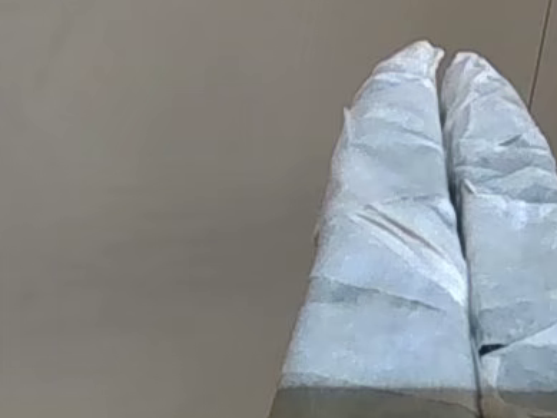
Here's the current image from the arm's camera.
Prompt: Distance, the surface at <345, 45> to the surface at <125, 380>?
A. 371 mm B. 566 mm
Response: A.

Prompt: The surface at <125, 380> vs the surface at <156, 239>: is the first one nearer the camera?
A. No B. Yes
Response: A.

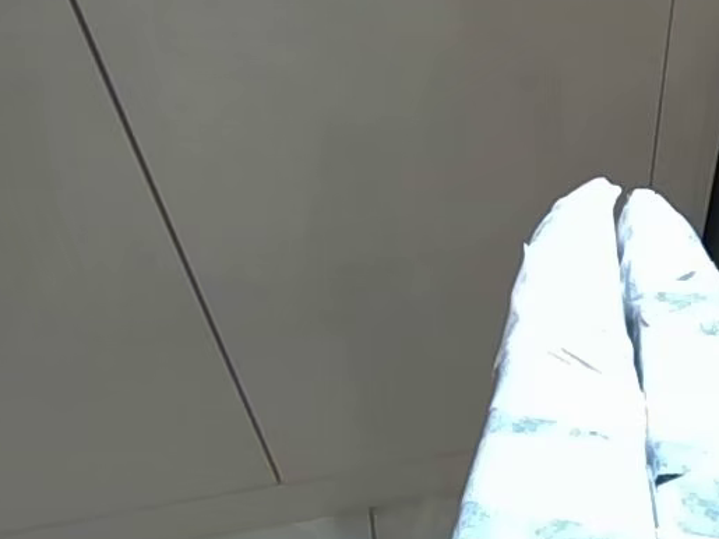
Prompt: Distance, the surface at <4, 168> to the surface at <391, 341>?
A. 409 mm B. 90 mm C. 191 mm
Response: A.

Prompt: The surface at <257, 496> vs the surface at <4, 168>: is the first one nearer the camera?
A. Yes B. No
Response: B.

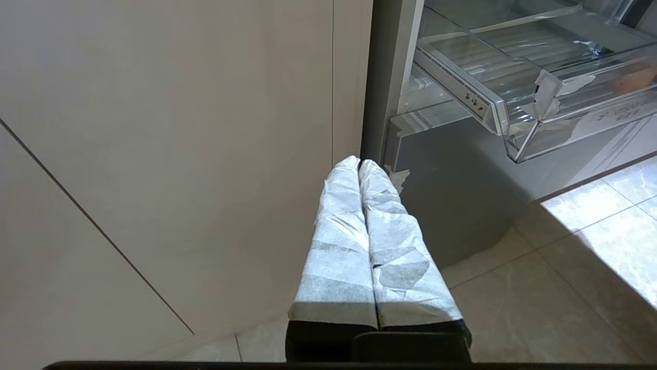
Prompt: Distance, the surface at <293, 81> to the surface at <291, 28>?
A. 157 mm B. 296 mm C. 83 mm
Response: C.

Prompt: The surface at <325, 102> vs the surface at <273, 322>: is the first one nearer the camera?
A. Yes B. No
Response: A.

